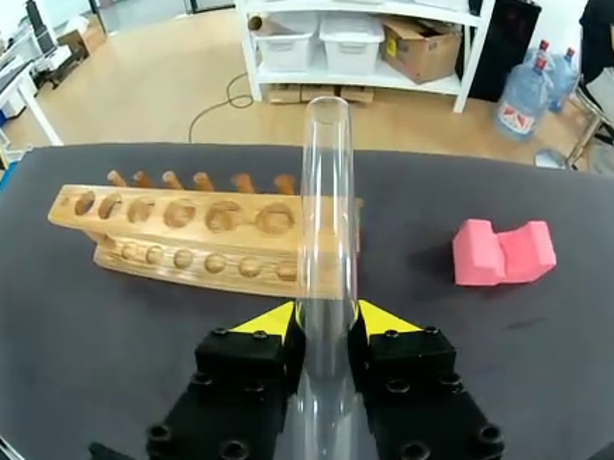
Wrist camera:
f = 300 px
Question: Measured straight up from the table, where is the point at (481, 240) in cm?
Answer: 3.8 cm.

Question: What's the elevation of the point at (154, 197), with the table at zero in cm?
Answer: 8.4 cm.

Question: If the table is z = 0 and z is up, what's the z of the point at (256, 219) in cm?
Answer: 8.5 cm.

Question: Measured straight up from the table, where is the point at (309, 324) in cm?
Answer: 11.7 cm.

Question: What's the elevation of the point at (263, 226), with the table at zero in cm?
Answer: 8.4 cm.

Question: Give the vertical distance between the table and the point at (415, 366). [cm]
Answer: 13.7 cm.

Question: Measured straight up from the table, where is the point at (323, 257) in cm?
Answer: 12.5 cm.

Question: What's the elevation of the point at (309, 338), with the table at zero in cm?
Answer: 11.5 cm.

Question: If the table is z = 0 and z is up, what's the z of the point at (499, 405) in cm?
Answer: 0.0 cm.

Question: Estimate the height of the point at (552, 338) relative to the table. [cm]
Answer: 0.0 cm.

